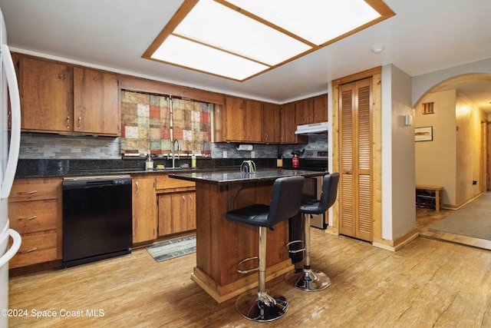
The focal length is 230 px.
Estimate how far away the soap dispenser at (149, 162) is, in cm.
350.8
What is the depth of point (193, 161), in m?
3.982
